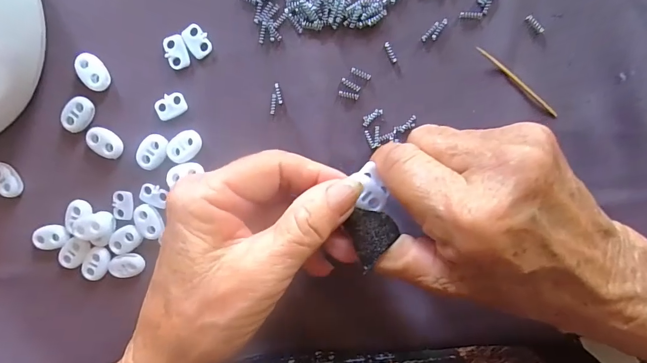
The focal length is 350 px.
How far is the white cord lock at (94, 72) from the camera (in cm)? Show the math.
Endpoints: (78, 54), (106, 89)
Real size ≈ 2.6 cm
Apparent size = √((106 - 78)² + (89 - 54)²) = 45 px
Distance from the camera = focal length · real size / apparent size = 350 · 2.6 / 45 = 20.2 cm
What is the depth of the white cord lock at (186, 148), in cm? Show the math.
Endpoints: (169, 158), (199, 134)
Real size ≈ 2.3 cm
Apparent size = √((199 - 169)² + (158 - 134)²) = 38 px
Distance from the camera = focal length · real size / apparent size = 350 · 2.3 / 38 = 21.2 cm
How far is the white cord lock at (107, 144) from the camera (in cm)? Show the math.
Endpoints: (86, 133), (123, 151)
Real size ≈ 2.5 cm
Apparent size = √((123 - 86)² + (151 - 133)²) = 41 px
Distance from the camera = focal length · real size / apparent size = 350 · 2.5 / 41 = 21.3 cm
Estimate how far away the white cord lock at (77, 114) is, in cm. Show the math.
Endpoints: (77, 96), (77, 132)
Real size ≈ 2.2 cm
Apparent size = 132 - 96 = 36 px
Distance from the camera = focal length · real size / apparent size = 350 · 2.2 / 36 = 21.4 cm
